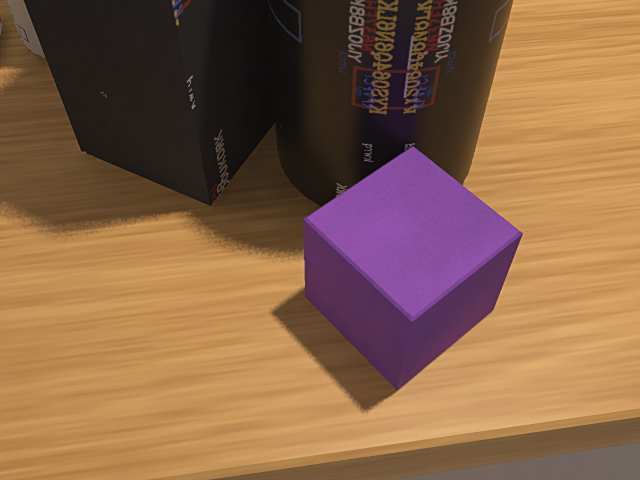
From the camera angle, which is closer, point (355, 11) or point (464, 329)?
point (355, 11)

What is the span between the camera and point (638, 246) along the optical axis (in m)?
0.26

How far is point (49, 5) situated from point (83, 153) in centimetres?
7.3

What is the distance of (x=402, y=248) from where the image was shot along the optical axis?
0.21m

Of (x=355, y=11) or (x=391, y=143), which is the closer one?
(x=355, y=11)

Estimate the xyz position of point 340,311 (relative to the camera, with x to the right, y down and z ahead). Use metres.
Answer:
(0.006, 0.023, 0.230)

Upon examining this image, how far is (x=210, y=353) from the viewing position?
0.24 m

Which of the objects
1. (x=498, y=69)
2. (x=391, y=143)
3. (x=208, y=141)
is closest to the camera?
(x=391, y=143)

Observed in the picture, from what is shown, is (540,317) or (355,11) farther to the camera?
(540,317)

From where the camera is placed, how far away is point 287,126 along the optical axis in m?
0.25

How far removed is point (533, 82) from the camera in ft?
1.03

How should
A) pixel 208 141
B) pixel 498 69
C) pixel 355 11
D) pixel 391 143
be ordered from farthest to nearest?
pixel 498 69, pixel 208 141, pixel 391 143, pixel 355 11

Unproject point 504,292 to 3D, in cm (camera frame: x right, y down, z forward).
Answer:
(6.4, 1.8, 25.1)

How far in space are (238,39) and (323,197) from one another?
0.06m

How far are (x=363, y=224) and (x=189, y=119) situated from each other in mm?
70

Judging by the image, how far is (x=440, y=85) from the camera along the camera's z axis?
21.3 cm

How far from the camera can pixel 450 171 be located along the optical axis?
0.25m

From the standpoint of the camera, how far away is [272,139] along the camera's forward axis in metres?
0.29

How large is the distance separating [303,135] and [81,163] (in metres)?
0.10

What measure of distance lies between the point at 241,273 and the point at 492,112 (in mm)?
127

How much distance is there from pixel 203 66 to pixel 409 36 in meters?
0.07

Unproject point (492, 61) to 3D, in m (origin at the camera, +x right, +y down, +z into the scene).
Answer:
(0.053, -0.055, 0.224)

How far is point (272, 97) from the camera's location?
0.28m
